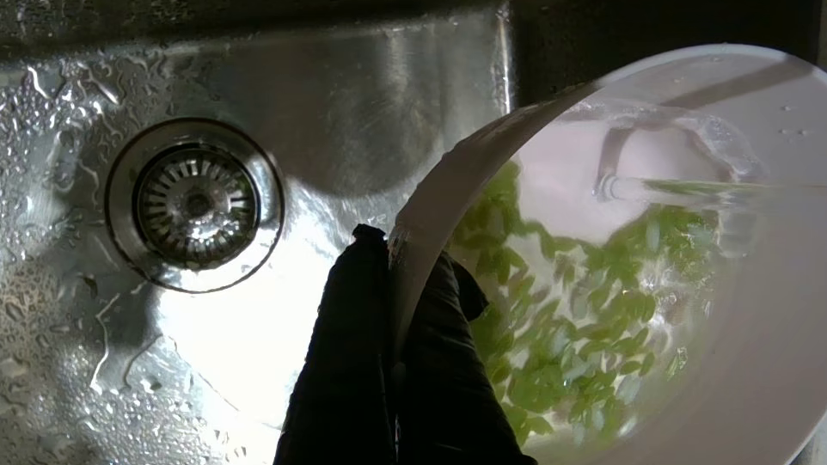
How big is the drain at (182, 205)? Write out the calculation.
Physical size ≈ 11.1 cm
Endpoints: (107, 205), (282, 205)
Apparent size = 282 - 107 = 175 px
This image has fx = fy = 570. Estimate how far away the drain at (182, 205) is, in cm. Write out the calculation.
Distance from the camera = focal length × physical size / apparent size = 570 × 11.1 / 175 = 36.2 cm
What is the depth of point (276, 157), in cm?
36.6
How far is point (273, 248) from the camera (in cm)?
38.3
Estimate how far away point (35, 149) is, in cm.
33.1
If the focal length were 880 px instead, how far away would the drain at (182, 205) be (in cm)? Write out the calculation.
Distance from the camera = focal length × physical size / apparent size = 880 × 11.1 / 175 = 55.8 cm
